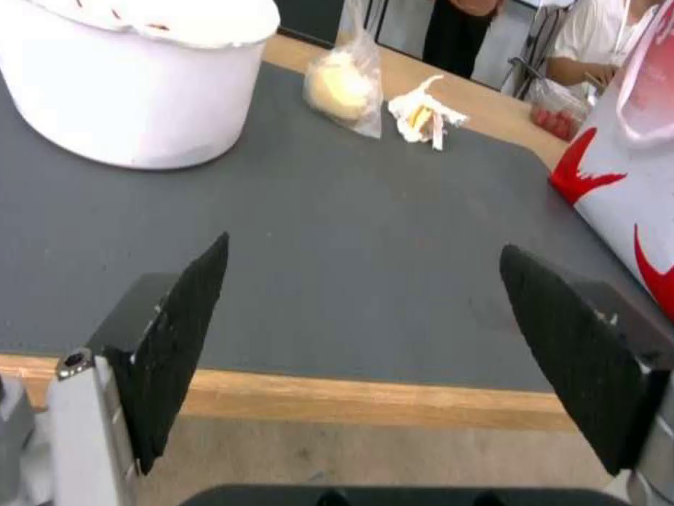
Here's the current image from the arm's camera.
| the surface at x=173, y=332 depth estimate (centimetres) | 9.2 |
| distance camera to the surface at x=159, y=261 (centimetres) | 23.7 |
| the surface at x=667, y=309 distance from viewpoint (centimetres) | 40.1 |
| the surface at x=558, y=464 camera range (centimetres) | 131.9 |
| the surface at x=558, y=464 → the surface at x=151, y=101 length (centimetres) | 159.2 |
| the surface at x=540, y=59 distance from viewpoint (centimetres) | 218.0 |
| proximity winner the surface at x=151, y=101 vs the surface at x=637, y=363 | surface at x=637, y=363 |
